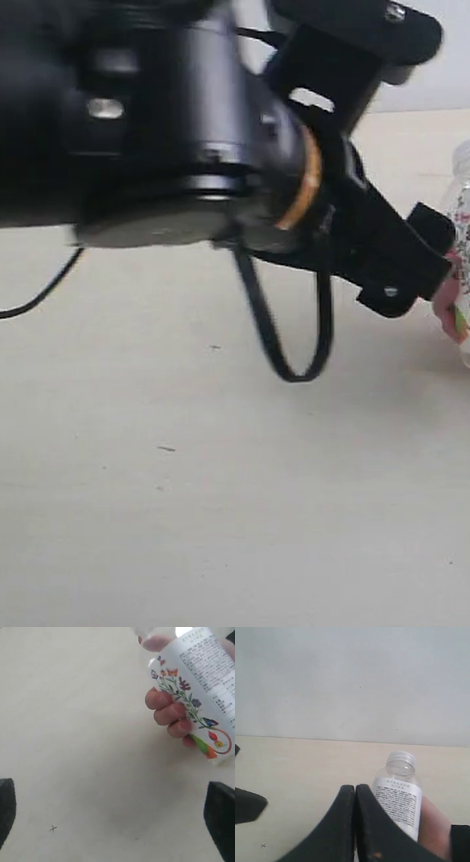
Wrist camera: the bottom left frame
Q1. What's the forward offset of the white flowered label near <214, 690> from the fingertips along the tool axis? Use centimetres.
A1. Roughly 9.4 centimetres ahead of the tips.

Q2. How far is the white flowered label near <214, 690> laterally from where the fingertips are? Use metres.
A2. Something like 0.082 metres right.

